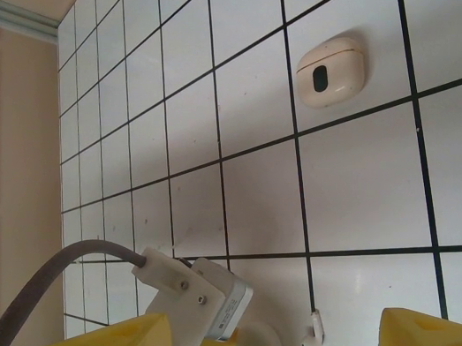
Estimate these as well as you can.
Which half of the frame is the worse place to drop a tool that must not touch the charging case at pixel (331, 69), left or right? Return JSON. Answer: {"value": "right"}
Does moving the earbud at pixel (312, 344) to the image centre require increasing its x-coordinate? Return JSON. Answer: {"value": "no"}
With pixel x increasing to the right, is the charging case at pixel (331, 69)'s x-coordinate minus the image centre's x positive or negative? Return JSON. Answer: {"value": "positive"}
